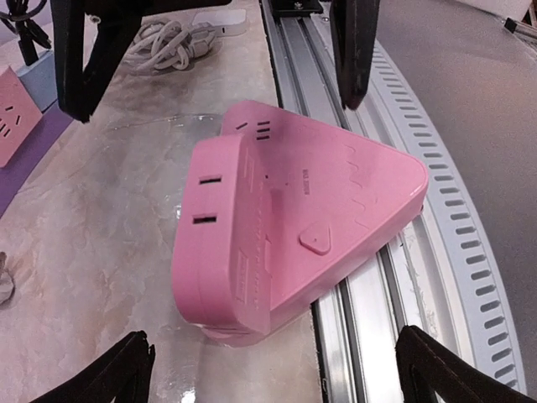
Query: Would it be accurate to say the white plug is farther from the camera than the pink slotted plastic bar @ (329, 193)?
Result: yes
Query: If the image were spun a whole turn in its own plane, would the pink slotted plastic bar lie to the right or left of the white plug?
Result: right
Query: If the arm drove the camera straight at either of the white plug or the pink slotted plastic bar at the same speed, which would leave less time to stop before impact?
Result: the pink slotted plastic bar
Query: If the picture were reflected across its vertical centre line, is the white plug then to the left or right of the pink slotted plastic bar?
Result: right
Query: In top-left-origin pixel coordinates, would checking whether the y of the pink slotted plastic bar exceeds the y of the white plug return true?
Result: yes
